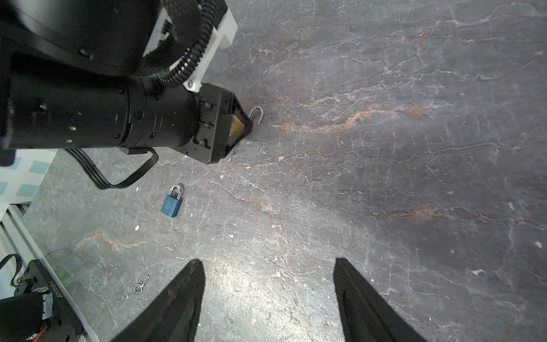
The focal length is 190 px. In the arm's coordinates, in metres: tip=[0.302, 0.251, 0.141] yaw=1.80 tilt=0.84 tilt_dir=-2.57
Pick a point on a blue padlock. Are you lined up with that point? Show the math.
Blue padlock: pixel (171, 204)
Spot straight below the gripper: (308, 248)
Offset right in the picture ≈ -0.192 m
Offset up in the picture ≈ 0.052 m
Picture right, in the arm's axes = (cos(yaw), sin(yaw)) = (cos(1.80), sin(1.80)) = (-0.227, 0.974)
Picture up, in the arm's axes = (-sin(yaw), cos(yaw)) = (-0.974, -0.227)
Move = offset right * picture right + offset up * picture up = -0.192 * (-0.227, 0.974) + 0.052 * (-0.974, -0.227) = (-0.007, -0.199) m
New position = tip + move = (0.302, 0.251) + (-0.007, -0.199) = (0.295, 0.052) m
Distance to move = sqrt((-0.007)^2 + (-0.199)^2) = 0.199 m
Lined up (within 0.02 m)? 0.199 >= 0.02, so no
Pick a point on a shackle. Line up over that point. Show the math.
Shackle: pixel (256, 114)
Spot straight below the gripper: (308, 248)
Offset right in the picture ≈ -0.061 m
Offset up in the picture ≈ 0.165 m
Picture right, in the arm's axes = (cos(yaw), sin(yaw)) = (cos(1.80), sin(1.80)) = (-0.227, 0.974)
Picture up, in the arm's axes = (-sin(yaw), cos(yaw)) = (-0.974, -0.227)
Move = offset right * picture right + offset up * picture up = -0.061 * (-0.227, 0.974) + 0.165 * (-0.974, -0.227) = (-0.147, -0.097) m
New position = tip + move = (0.302, 0.251) + (-0.147, -0.097) = (0.155, 0.154) m
Distance to move = sqrt((-0.147)^2 + (-0.097)^2) = 0.176 m
Already lined up (within 0.02 m)? 0.176 >= 0.02, so no
